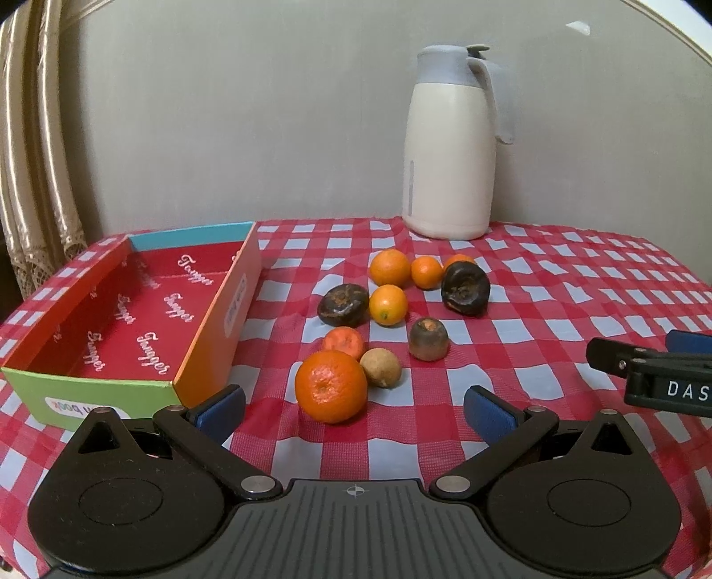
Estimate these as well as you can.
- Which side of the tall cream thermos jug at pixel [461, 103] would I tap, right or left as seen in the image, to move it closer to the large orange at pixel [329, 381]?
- Right
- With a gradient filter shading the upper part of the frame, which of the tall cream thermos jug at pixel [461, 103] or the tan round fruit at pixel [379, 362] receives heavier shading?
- The tall cream thermos jug
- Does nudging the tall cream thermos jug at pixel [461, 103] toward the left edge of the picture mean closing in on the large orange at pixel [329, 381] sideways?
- Yes
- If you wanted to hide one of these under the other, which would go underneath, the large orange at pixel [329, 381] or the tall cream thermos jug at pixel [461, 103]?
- The large orange
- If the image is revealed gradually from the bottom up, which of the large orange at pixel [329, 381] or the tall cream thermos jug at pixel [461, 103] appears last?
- The tall cream thermos jug
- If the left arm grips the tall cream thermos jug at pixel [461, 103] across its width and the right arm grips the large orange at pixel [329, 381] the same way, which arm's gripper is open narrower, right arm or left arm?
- Right arm
